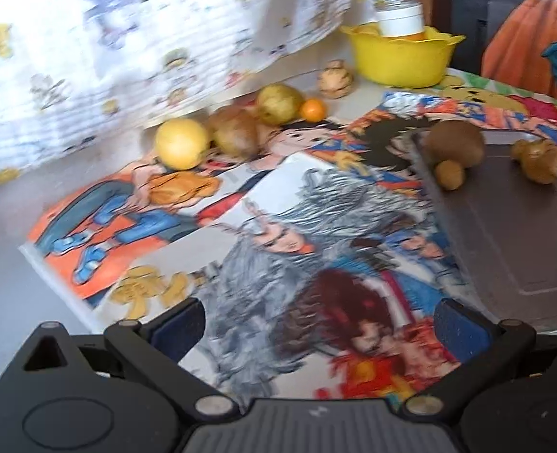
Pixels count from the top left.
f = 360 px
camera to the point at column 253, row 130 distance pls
36.7 centimeters
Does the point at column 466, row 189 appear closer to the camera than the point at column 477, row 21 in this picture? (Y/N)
Y
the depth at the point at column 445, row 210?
26.4 centimeters
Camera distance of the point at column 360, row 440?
4.9 centimeters
